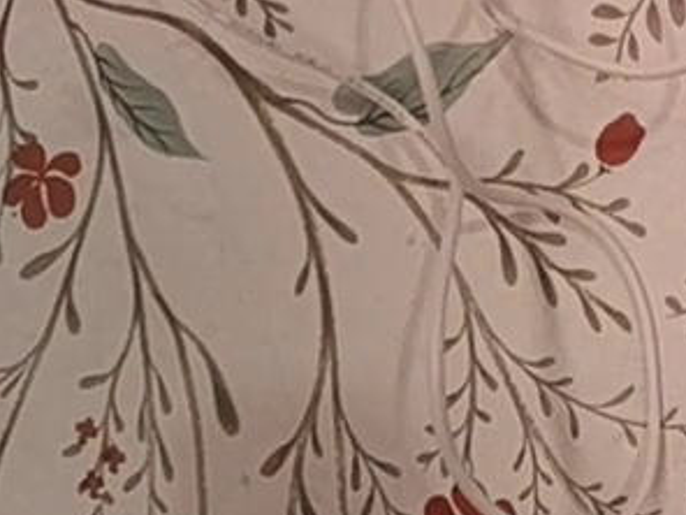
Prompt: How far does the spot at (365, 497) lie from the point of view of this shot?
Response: About 0.111 m.

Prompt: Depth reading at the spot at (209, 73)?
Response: About 0.127 m.

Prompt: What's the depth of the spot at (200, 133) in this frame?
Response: About 0.125 m.

